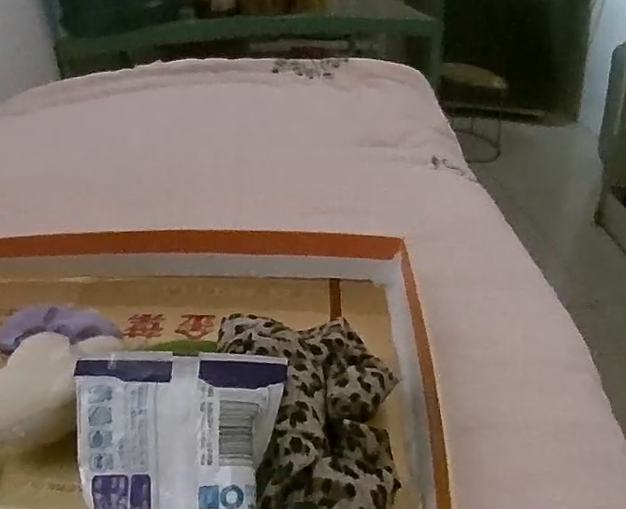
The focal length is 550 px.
For this image, determine the depth of point (328, 89). Give it in inches.
approx. 23.9 in
For this image, determine the depth of point (367, 22). Give it in inches.
approx. 42.5 in
For this image, determine the depth of point (152, 466). Give it in inches.
approx. 6.6 in
For this image, determine the depth of point (607, 253). Give it in inches.
approx. 55.5 in
